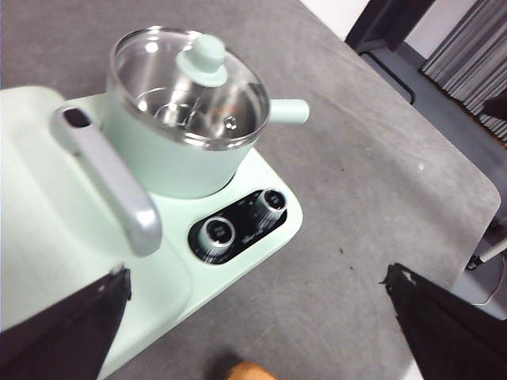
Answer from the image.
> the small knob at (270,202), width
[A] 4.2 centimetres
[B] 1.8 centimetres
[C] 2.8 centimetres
A
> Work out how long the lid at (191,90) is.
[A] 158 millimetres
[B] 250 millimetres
A
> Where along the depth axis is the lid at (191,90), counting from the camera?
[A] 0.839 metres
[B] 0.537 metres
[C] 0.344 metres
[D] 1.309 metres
C
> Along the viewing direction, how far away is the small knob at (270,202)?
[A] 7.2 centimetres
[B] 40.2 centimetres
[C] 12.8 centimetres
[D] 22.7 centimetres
B
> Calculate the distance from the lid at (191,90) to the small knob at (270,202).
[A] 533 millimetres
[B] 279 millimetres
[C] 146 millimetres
C
